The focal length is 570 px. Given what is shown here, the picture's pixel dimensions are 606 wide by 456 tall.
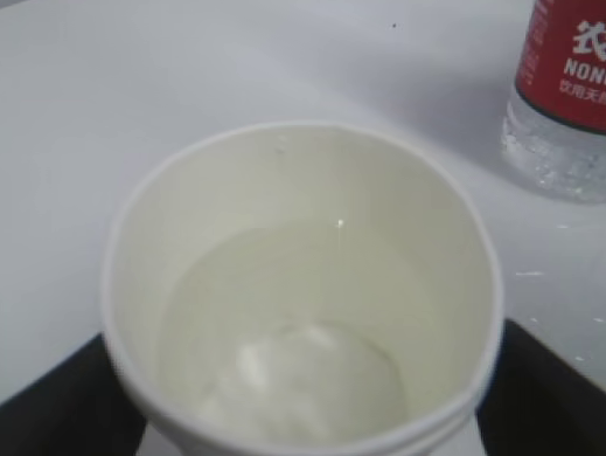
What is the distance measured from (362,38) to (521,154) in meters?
0.15

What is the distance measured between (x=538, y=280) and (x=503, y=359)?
97 mm

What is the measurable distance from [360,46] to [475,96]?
0.264 feet

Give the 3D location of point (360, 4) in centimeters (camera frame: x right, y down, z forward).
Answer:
(3.8, -14.7, 37.0)

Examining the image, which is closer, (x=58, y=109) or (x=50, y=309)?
(x=50, y=309)

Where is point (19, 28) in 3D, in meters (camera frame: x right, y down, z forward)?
(-0.177, -0.124, 0.357)

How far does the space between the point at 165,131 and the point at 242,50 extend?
0.09 metres

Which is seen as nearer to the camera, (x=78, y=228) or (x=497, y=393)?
(x=497, y=393)

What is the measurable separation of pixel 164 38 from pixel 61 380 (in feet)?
0.94

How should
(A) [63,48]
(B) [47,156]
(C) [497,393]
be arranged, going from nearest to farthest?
(C) [497,393]
(B) [47,156]
(A) [63,48]

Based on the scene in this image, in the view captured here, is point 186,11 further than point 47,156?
Yes

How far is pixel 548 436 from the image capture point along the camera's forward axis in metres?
0.09

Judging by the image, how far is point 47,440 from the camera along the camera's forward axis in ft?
0.25

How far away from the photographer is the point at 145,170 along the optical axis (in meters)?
0.24

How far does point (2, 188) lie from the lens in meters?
0.24

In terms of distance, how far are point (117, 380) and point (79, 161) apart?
0.17 m

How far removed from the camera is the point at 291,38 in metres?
0.34

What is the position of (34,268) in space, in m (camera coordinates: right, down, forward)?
(-0.093, 0.014, 0.204)

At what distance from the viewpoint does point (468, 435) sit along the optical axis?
154mm

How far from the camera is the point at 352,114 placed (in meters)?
0.27

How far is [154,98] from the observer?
28.8cm

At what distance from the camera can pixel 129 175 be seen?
241 mm

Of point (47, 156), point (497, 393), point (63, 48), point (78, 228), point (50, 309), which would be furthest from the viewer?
point (63, 48)
